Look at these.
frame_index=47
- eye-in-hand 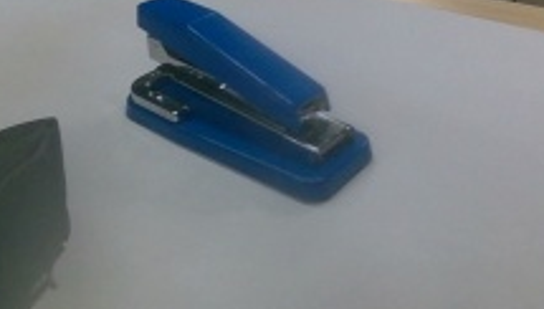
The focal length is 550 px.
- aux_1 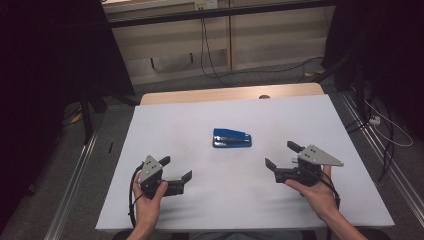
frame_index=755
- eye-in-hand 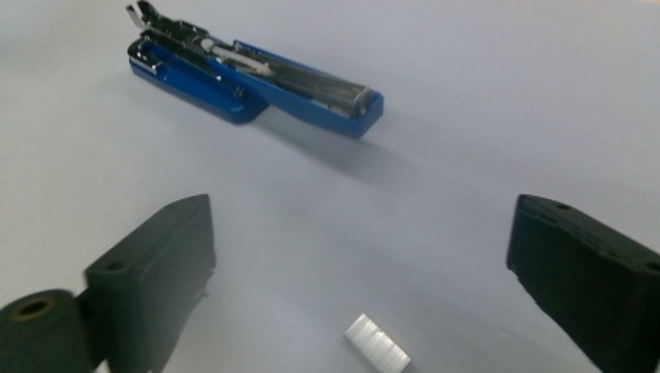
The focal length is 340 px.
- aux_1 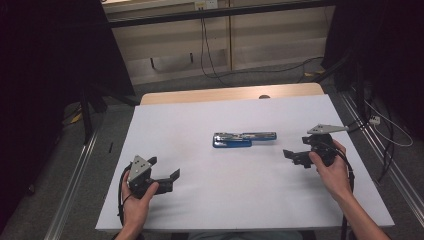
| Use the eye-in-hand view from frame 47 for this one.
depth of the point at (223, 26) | 10.4 inches |
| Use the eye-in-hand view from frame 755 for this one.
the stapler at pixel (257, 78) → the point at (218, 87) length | 1.6 inches |
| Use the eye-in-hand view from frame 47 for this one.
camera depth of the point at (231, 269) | 8.3 inches |
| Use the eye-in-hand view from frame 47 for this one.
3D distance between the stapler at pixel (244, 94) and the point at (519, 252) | 5.1 inches |
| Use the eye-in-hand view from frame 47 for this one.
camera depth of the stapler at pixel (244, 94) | 9.9 inches |
